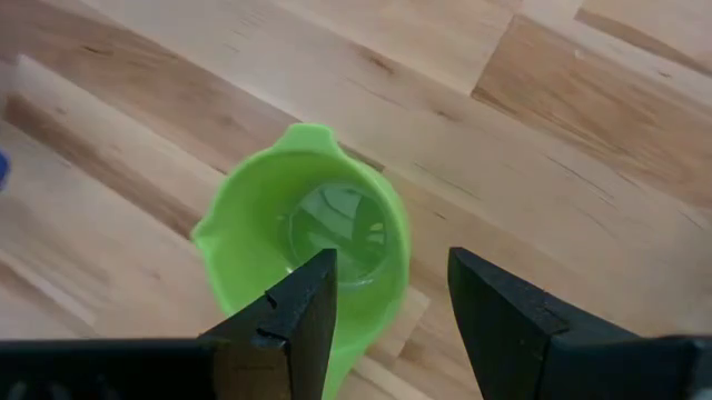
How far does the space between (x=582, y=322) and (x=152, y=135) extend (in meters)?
0.214

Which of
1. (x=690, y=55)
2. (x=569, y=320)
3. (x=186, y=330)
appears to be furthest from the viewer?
(x=186, y=330)

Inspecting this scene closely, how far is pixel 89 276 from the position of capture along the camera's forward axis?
220 millimetres

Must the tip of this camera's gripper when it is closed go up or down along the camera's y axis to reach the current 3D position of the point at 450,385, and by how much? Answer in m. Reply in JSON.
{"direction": "down", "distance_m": 0.069}

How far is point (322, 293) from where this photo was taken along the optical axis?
81mm

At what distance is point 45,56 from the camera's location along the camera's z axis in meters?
0.211

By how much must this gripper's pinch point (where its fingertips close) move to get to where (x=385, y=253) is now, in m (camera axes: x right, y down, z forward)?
(0.000, 0.006, 0.057)

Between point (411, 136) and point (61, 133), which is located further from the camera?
point (61, 133)

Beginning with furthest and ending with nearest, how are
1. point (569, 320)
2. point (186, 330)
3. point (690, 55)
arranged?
point (186, 330) → point (690, 55) → point (569, 320)

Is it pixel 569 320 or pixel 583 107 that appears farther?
pixel 583 107

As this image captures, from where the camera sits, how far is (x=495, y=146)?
0.156 m

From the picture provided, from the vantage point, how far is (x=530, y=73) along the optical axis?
14.9 cm

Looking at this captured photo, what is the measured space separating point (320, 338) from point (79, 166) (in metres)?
0.214

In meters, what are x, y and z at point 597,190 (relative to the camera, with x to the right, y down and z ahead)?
(0.097, -0.004, 0.148)

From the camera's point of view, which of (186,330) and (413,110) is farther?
(186,330)

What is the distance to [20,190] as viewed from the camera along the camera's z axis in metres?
0.227

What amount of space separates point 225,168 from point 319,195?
0.057 m

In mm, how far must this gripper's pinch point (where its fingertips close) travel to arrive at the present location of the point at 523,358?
49

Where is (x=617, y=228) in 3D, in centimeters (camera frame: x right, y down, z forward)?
(10.5, 1.1, 14.7)

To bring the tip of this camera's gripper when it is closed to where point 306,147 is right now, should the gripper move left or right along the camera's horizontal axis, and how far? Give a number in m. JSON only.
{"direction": "left", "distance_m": 0.030}

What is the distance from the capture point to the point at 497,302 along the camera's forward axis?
7.5 cm

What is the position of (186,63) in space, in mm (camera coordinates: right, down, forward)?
(-93, -72, 189)

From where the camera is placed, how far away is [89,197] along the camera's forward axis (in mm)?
214

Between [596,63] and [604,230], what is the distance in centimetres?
6.8

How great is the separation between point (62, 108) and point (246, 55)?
4.94 inches

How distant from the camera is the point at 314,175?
15.5 centimetres

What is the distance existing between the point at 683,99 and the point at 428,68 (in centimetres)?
9.8
